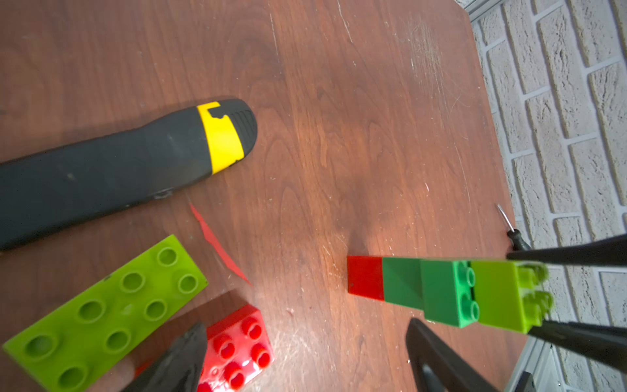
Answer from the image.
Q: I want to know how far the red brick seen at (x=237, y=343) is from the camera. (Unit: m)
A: The range from the camera to the red brick seen at (x=237, y=343) is 0.123 m.
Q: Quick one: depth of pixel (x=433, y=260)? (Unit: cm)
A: The camera is separated from pixel (x=433, y=260) by 12.8 cm.
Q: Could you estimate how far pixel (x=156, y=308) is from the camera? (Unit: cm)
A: The range from the camera to pixel (x=156, y=308) is 10.4 cm.
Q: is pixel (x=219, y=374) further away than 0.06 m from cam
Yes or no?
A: Yes
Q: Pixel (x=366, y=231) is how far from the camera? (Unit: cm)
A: Pixel (x=366, y=231) appears at a camera distance of 22.1 cm.
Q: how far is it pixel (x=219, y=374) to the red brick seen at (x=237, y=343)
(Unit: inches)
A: The distance from pixel (x=219, y=374) to the red brick seen at (x=237, y=343) is 0.6 in.
